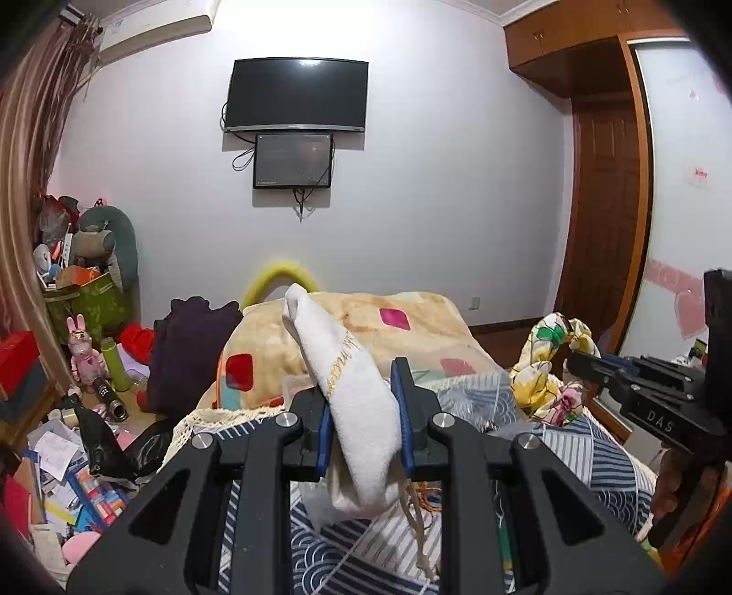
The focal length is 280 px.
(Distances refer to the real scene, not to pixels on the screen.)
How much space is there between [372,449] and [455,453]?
0.102 feet

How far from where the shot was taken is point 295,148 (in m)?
1.22

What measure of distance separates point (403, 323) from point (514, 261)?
151.0 cm

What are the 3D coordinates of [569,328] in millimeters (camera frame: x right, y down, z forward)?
(148, 24, 166)

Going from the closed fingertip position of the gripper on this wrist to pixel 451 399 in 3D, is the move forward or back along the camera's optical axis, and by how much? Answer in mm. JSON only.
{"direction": "forward", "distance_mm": 234}

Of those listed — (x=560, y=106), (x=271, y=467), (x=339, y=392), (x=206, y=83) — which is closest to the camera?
(x=271, y=467)

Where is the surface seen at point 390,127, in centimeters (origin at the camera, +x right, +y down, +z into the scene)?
(13.6, -93.3, 136.2)

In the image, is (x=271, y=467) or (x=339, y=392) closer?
(x=271, y=467)

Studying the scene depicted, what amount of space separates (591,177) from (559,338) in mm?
2273

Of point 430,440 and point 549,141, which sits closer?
point 430,440

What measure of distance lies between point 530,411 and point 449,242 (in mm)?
1638

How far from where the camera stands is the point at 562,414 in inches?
5.57

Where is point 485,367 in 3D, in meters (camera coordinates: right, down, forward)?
(0.307, 0.186, 0.666)

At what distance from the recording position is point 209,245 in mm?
1343

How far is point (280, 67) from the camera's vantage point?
3.422 ft

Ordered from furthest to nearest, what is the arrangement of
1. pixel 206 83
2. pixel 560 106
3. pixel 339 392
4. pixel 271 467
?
pixel 560 106 > pixel 206 83 > pixel 339 392 > pixel 271 467

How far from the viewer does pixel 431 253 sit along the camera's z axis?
1.69 meters

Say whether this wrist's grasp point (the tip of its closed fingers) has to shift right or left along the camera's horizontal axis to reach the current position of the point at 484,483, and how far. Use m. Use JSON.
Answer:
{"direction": "right", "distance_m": 0.030}

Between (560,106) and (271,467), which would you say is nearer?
(271,467)

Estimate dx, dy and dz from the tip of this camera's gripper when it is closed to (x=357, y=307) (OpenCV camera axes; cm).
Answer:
(-2.4, 0.0, 69.0)

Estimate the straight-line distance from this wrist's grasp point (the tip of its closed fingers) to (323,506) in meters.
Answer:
0.14

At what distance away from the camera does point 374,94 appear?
126.8 cm

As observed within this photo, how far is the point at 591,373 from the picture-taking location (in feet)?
0.44

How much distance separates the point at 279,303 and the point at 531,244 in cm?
191.1

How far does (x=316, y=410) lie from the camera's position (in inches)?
3.48

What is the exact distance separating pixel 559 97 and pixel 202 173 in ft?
8.89

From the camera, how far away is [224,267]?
140.6 centimetres
